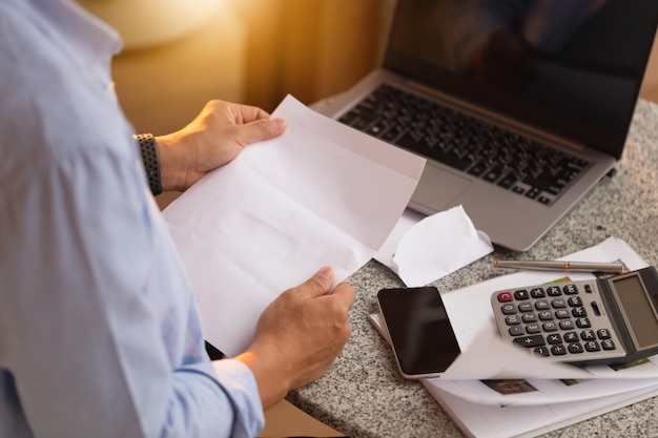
which farther the laptop keyboard vs the smartphone - the laptop keyboard
distance camera to the point at (221, 251) - 1.2 m
spatial distance the smartphone @ (418, 331) to the laptop keyboard @ (465, 144) - 0.3 m
